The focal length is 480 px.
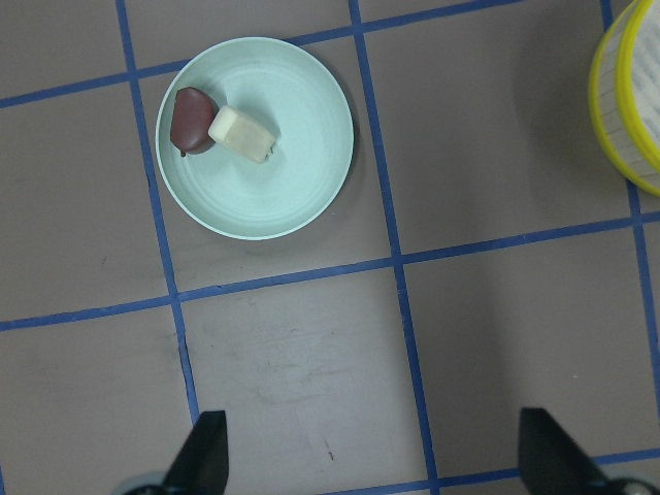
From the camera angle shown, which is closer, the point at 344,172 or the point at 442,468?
the point at 344,172

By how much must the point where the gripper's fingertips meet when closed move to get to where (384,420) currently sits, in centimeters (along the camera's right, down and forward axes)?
(4.1, 12.5, 34.4)

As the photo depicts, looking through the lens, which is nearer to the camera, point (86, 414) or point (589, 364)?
point (589, 364)

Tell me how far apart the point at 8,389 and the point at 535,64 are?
664mm

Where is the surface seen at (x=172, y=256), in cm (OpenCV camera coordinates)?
(-17.4, 1.0, 51.3)

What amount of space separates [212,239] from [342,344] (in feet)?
0.58

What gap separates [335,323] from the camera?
503 millimetres

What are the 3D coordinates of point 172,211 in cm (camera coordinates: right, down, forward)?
(-17.3, -3.7, 51.1)

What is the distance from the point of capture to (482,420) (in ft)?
1.63

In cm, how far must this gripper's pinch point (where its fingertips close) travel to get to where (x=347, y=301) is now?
34.1

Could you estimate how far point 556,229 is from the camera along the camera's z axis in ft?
1.59

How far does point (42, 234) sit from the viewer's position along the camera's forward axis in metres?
0.52

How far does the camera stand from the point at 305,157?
494 millimetres

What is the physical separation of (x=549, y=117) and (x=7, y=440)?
2.242ft

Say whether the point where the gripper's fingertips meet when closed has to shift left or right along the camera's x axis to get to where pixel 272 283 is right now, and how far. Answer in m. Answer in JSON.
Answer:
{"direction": "left", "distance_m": 0.077}

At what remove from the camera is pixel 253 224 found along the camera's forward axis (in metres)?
0.50

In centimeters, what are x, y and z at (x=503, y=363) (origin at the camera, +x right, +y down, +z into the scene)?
(17.5, 12.1, 49.4)

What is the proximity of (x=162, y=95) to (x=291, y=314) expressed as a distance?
0.27 m

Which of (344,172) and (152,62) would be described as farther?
(152,62)

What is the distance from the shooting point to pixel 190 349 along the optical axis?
0.52m

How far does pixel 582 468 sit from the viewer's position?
111 millimetres

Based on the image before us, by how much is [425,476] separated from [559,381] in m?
0.17

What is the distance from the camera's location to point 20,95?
1.691ft

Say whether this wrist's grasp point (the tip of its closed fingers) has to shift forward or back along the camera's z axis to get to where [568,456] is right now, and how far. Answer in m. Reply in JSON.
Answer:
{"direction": "back", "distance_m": 0.044}

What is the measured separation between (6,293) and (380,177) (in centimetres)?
43.0
